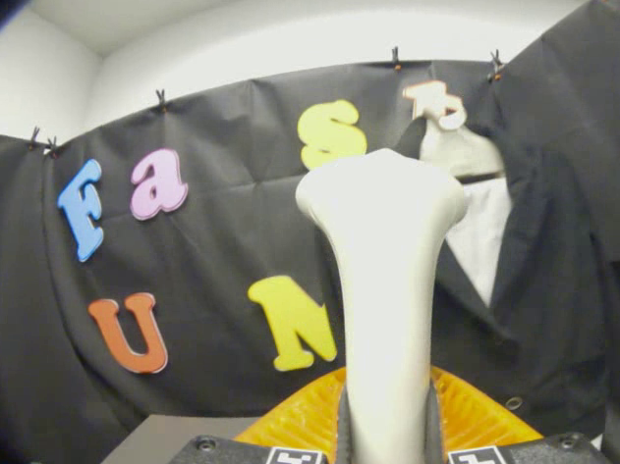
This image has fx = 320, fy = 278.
Give me the range from the camera to the spot at pixel 570,384.
Answer: 0.253 m
Give me the range from the camera to the dark jacket at 542,316.
Answer: 0.284 m
Give me the range from the camera to the white garment steamer at 385,296.
Answer: 0.115 m
Give me the range from the camera to the white shirt at 483,237.
Answer: 0.326 m
Give me the range from the camera to the spot at pixel 494,46.
Answer: 0.882 m
Give me the range from the camera to the spot at pixel 259,64.
Answer: 0.915 m
